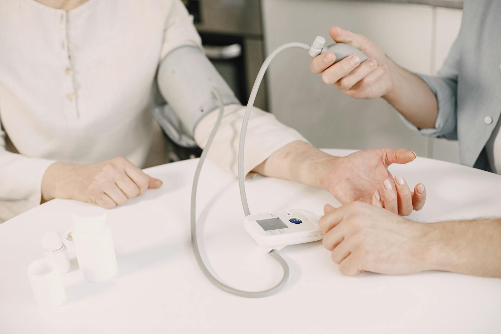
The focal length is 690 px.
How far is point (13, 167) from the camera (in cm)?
115.2
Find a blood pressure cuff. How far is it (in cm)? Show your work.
Position in the image: (188, 93)
Endpoints: (179, 144), (195, 47)
Apparent size = sqrt((195 - 179)^2 + (144 - 47)^2) = 98 px
Physical size ≈ 18.5 cm
Depth = focal length * physical size / apparent size = 690 * 18.5 / 98 = 130.3 cm
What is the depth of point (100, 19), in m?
1.259
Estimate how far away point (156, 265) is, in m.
0.891
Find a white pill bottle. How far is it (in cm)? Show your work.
Position in the image: (94, 244)
Endpoints: (87, 207), (100, 280)
Apparent size = sqrt((100 - 87)^2 + (280 - 207)^2) = 74 px
Physical size ≈ 9.2 cm
Depth = focal length * physical size / apparent size = 690 * 9.2 / 74 = 85.8 cm
